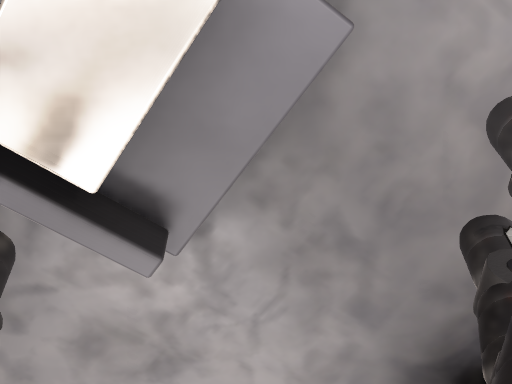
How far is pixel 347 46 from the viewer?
0.640 feet

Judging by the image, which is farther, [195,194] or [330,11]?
[195,194]

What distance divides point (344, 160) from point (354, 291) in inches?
3.01

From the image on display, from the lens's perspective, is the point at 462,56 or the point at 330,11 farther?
the point at 462,56

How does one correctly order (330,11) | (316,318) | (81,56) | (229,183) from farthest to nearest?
(316,318)
(229,183)
(330,11)
(81,56)

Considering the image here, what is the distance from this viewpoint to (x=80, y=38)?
0.466 ft

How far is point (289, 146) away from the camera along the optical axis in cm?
21.5

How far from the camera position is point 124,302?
25.2 centimetres

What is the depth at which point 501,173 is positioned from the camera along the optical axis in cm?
22.6

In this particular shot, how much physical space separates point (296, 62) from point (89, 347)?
0.191 m

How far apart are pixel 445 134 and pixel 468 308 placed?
0.106 m

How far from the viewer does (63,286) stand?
0.246 metres

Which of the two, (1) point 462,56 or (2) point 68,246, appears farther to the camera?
(2) point 68,246

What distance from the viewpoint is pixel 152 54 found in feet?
0.476

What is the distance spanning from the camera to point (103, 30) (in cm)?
14.1

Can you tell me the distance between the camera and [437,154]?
0.721 feet

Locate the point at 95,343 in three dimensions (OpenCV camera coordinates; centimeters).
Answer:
(-8.7, 8.2, 26.5)

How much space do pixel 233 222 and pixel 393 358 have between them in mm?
130

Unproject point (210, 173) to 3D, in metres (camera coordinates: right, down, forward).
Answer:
(-0.018, -0.007, 0.195)

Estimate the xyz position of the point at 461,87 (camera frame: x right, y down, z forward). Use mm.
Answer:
(86, -44, 205)

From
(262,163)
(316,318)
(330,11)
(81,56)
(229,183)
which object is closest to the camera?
(81,56)

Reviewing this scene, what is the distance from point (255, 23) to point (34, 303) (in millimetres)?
180

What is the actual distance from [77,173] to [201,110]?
5.0 centimetres
